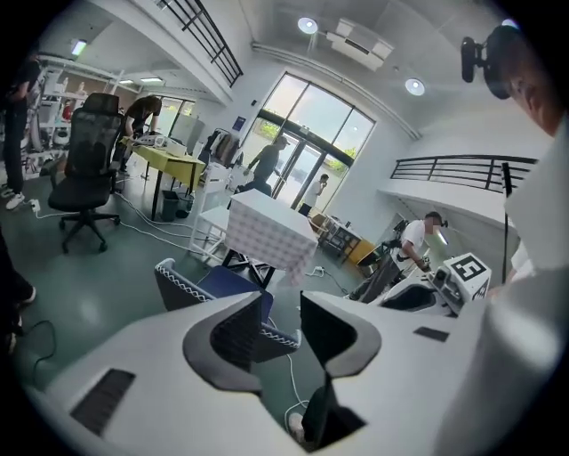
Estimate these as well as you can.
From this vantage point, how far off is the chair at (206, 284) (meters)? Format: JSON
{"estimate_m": 0.60}
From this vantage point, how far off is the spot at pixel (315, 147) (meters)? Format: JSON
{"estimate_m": 3.94}
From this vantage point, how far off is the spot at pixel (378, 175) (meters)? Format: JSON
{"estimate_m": 3.76}
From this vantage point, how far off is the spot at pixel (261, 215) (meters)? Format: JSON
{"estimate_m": 0.89}
